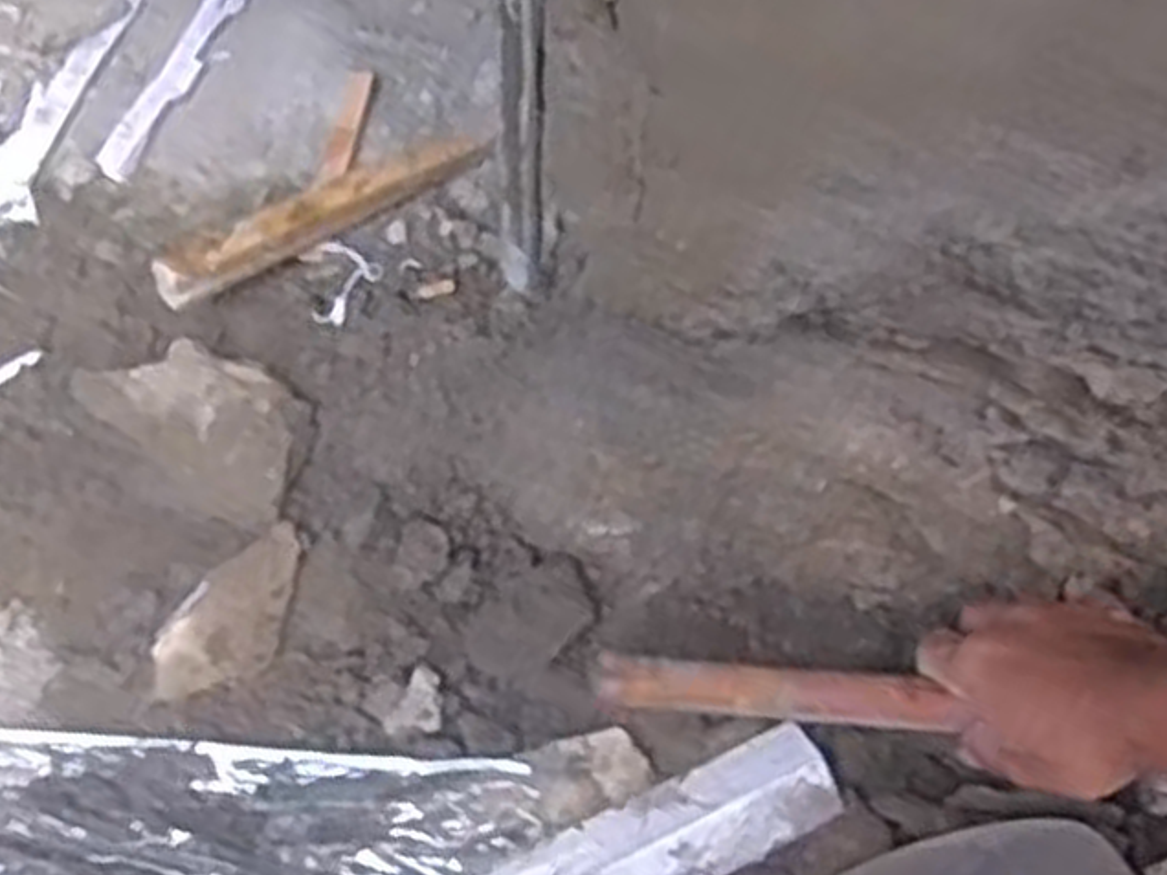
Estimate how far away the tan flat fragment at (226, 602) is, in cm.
77.1
